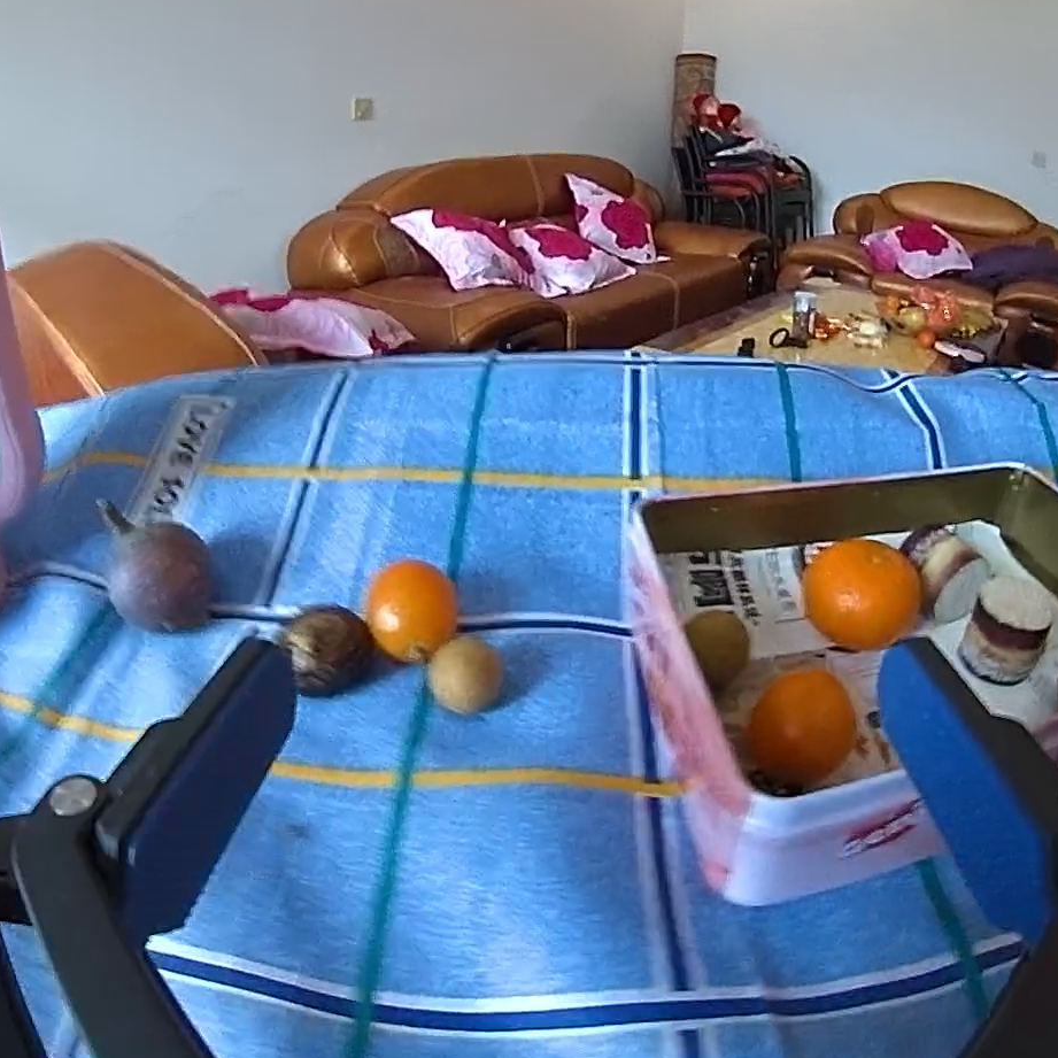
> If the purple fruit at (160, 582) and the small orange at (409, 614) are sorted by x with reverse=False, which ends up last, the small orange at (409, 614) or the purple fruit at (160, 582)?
The small orange.
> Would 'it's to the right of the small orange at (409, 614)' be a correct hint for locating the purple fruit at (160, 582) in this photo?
No.
